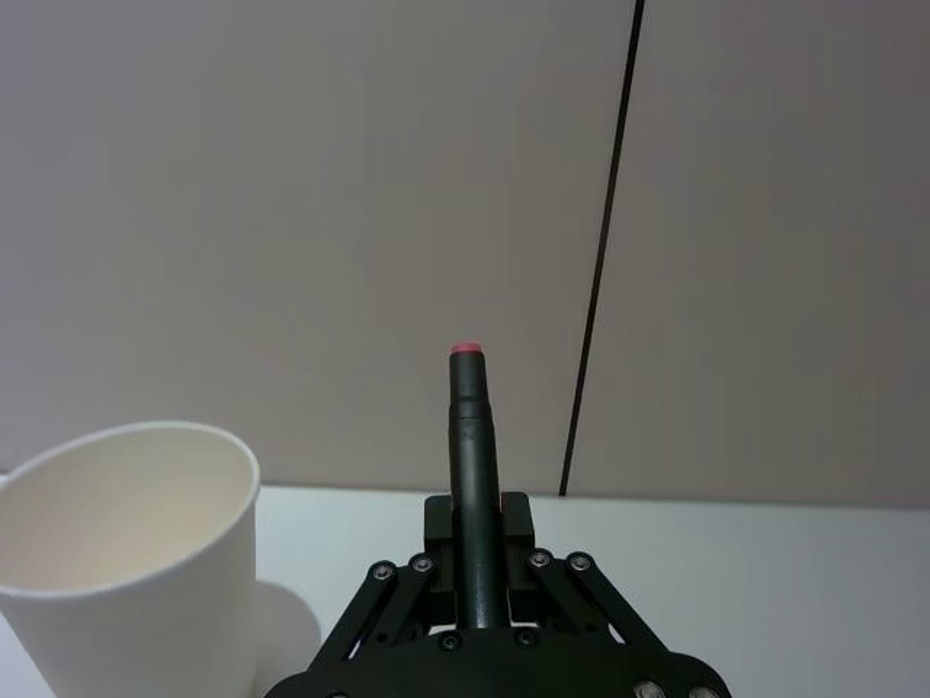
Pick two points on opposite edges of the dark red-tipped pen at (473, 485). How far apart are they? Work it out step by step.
True span ≈ 1.3 cm
Opposite edges: (450, 487), (497, 484)
Span in pixels = sqrt((497 - 450)^2 + (487 - 484)^2) = 47 px
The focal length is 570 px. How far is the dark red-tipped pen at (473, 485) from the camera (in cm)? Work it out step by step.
Depth = focal length * true span / span in pixels = 570 * 1.3 / 47 = 15.8 cm
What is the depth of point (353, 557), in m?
0.320
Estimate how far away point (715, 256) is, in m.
0.302
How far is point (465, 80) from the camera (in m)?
0.270
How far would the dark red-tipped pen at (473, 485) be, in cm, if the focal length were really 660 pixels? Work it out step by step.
Depth = focal length * true span / span in pixels = 660 * 1.3 / 47 = 18.3 cm
